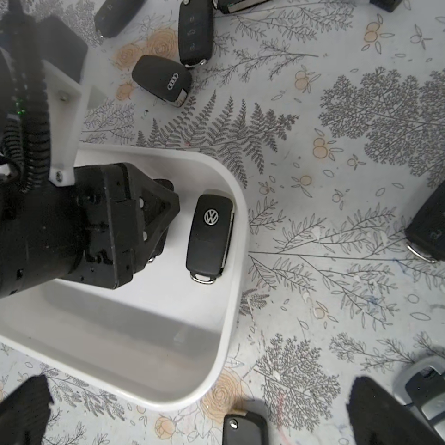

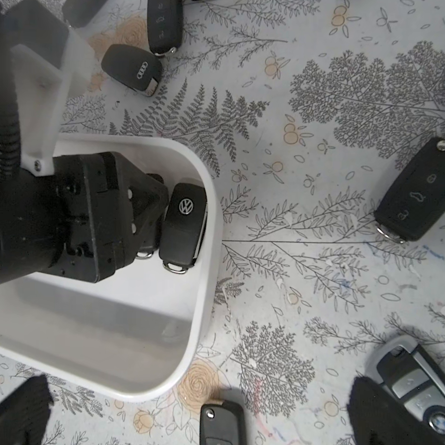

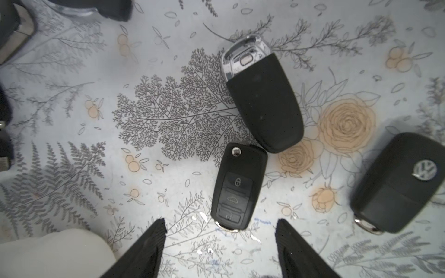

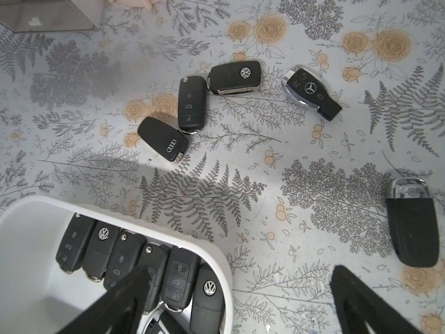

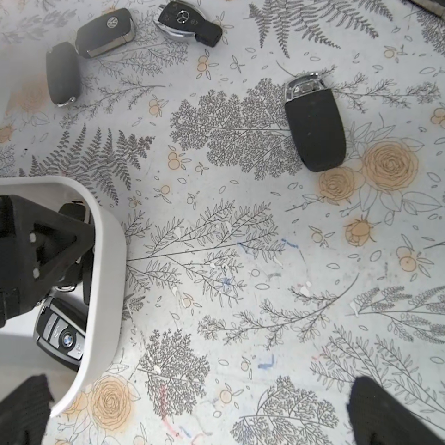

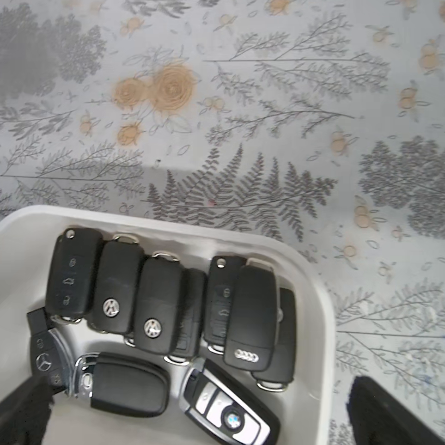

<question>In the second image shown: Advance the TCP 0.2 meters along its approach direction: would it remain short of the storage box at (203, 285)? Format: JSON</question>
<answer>{"answer": false}</answer>
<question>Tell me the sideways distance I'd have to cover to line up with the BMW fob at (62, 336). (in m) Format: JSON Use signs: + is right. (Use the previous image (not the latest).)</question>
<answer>{"right_m": -0.116}</answer>
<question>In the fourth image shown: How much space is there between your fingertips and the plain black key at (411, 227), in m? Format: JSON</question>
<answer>{"answer_m": 0.185}</answer>
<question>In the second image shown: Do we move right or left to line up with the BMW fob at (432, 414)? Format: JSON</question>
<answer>{"answer": "right"}</answer>
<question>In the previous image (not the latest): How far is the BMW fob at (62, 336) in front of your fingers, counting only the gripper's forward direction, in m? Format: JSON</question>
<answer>{"answer_m": 0.129}</answer>
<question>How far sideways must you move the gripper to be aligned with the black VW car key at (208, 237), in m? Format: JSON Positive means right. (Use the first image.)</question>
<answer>{"right_m": 0.007}</answer>
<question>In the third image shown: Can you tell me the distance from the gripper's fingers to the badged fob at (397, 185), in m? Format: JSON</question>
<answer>{"answer_m": 0.119}</answer>
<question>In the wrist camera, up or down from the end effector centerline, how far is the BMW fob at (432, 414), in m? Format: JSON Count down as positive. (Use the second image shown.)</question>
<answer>{"down_m": 0.092}</answer>
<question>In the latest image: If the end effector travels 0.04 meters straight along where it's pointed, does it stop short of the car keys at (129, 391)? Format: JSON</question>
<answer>{"answer": true}</answer>
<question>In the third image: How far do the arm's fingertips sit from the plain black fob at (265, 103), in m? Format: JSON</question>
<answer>{"answer_m": 0.081}</answer>
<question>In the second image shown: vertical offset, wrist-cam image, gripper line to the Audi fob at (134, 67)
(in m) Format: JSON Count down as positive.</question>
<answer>{"down_m": -0.074}</answer>
